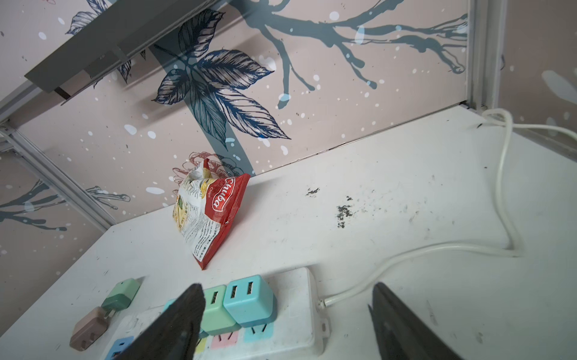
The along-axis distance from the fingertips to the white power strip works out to 4.8 cm.
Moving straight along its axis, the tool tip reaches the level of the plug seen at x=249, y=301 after 6.1 cm.
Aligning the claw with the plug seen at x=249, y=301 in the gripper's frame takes 3.4 cm left and 9.9 cm down.
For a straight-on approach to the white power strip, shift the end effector 0.3 cm right and 13.2 cm down.
